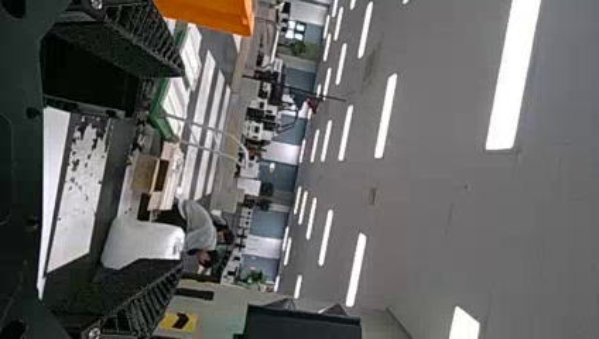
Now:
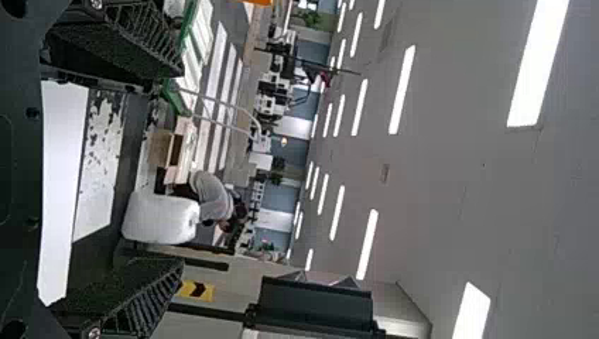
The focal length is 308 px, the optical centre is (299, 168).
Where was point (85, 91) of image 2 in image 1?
[66, 115]
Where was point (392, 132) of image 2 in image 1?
[377, 156]
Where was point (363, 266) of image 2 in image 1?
[352, 292]
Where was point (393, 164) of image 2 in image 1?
[380, 188]
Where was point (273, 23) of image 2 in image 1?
[261, 52]
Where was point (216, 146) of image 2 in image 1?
[203, 171]
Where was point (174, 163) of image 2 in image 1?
[159, 188]
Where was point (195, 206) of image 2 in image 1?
[180, 233]
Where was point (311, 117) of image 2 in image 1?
[299, 143]
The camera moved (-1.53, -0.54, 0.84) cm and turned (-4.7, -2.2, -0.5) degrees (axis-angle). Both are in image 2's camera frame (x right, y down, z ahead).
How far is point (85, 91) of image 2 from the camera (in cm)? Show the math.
Same point in image 1: (66, 115)
Lens distortion: small
Corrected for the turn = (66, 115) rotated by (4.7, 2.2, 0.5) degrees = (81, 88)
Parallax in x = 81 - 85 = -4 px, too small to triangulate
Estimated depth ≈ 57.0 cm
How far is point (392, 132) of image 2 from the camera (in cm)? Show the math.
Same point in image 1: (377, 156)
Lens distortion: small
Corrected for the turn = (377, 156) rotated by (4.7, 2.2, 0.5) degrees = (390, 131)
Parallax in x = 390 - 392 = -2 px, too small to triangulate
Estimated depth ≈ 456.9 cm
